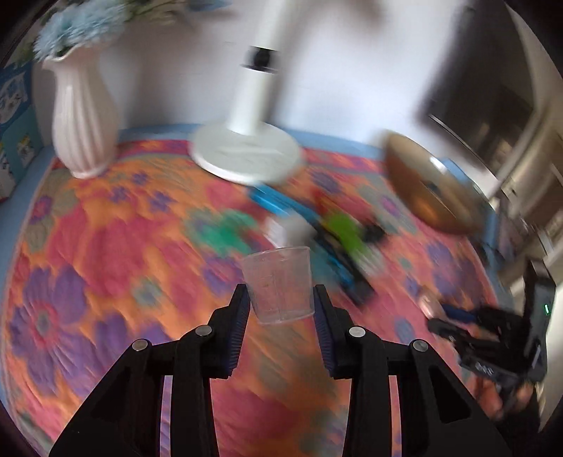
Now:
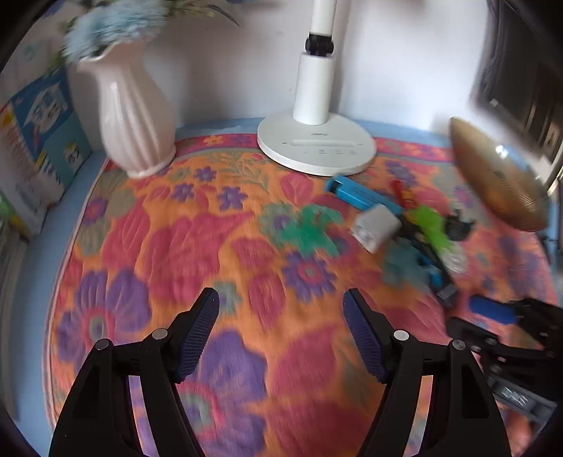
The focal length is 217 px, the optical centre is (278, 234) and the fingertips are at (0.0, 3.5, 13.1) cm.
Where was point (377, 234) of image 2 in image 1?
[288, 239]
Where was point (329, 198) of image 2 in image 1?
[249, 205]
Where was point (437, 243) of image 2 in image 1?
[353, 247]
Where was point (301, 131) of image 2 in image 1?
[233, 140]
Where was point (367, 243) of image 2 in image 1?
[279, 246]
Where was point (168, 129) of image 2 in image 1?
[111, 132]
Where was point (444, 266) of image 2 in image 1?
[359, 268]
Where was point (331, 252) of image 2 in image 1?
[245, 254]
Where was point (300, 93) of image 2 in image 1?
[236, 104]
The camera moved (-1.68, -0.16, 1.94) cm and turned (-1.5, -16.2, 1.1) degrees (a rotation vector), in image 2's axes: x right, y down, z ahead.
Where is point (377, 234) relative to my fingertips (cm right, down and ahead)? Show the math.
Match in image 1: (288, 239)
Lens distortion: too large to triangulate
Depth ≈ 15.7 cm
Right of the camera ≈ 7.7 cm
Down from the camera ≈ 0.0 cm
From the fingertips = (right, down, depth) − fingertips = (7.7, 0.0, 15.7) − (0.0, 3.5, 13.1) = (7.7, -3.5, 2.6) cm
Would the fingertips close on that exact spot? no
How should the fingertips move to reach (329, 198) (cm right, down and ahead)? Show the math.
Match in image 1: (249, 205)
Lens distortion: too large to triangulate
Depth ≈ 20.6 cm
Right of the camera = (x − centre x) × depth ÷ focal length = (329 − 278) × 20.6 ÷ 217 = 4.8 cm
Down from the camera = (y − centre y) × depth ÷ focal length = (198 − 234) × 20.6 ÷ 217 = -3.4 cm
From the fingertips = (right, down, depth) − fingertips = (4.8, -3.4, 20.6) − (0.0, 3.5, 13.1) = (4.8, -6.9, 7.5) cm
Would the fingertips close on that exact spot? no
